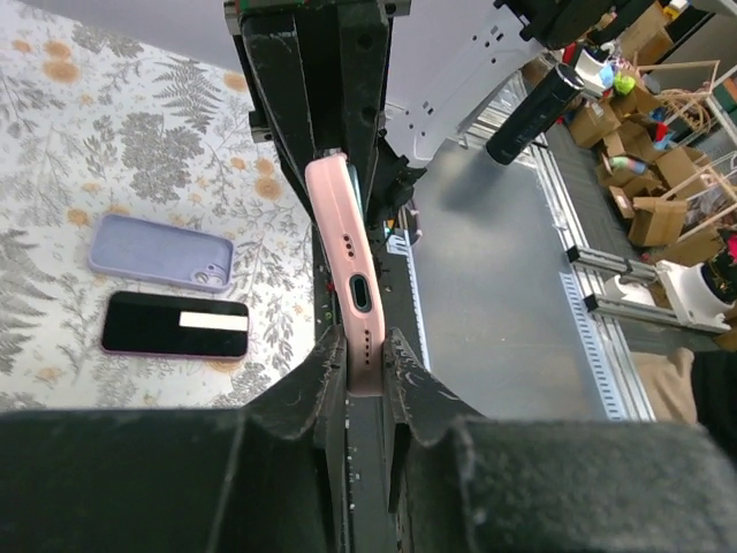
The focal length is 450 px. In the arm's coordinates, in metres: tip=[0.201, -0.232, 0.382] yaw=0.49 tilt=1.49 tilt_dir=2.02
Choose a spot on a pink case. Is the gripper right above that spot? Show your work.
Pink case: at (331, 192)
Spot straight below the gripper: (364, 338)
Offset right in the image ≈ -0.026 m
Offset up in the image ≈ 0.021 m
Image right, in the arm's axes = (cos(yaw), sin(yaw)) = (cos(0.49), sin(0.49)) = (0.882, 0.471)
Image up, in the arm's axes = (-sin(yaw), cos(yaw)) = (-0.471, 0.882)
Move = offset right × image right + offset up × image up = -0.026 × (0.882, 0.471) + 0.021 × (-0.471, 0.882) = (-0.033, 0.006) m
Target = tip + move = (0.201, -0.232) + (-0.033, 0.006) = (0.168, -0.226) m
Length of the move = √((-0.033)² + 0.006²) = 0.034 m
Lined up (within 0.02 m)? 0.034 ≥ 0.02, so no
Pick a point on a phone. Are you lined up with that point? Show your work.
Phone: at (144, 323)
Spot straight below the gripper: (364, 338)
Offset right in the image ≈ -0.108 m
Offset up in the image ≈ 0.163 m
Image right, in the arm's axes = (cos(yaw), sin(yaw)) = (cos(0.49), sin(0.49)) = (0.882, 0.471)
Image up, in the arm's axes = (-sin(yaw), cos(yaw)) = (-0.471, 0.882)
Move = offset right × image right + offset up × image up = -0.108 × (0.882, 0.471) + 0.163 × (-0.471, 0.882) = (-0.172, 0.093) m
Target = tip + move = (0.201, -0.232) + (-0.172, 0.093) = (0.029, -0.139) m
Length of the move = √((-0.172)² + 0.093²) = 0.196 m
Lined up (within 0.02 m)? 0.196 ≥ 0.02, so no
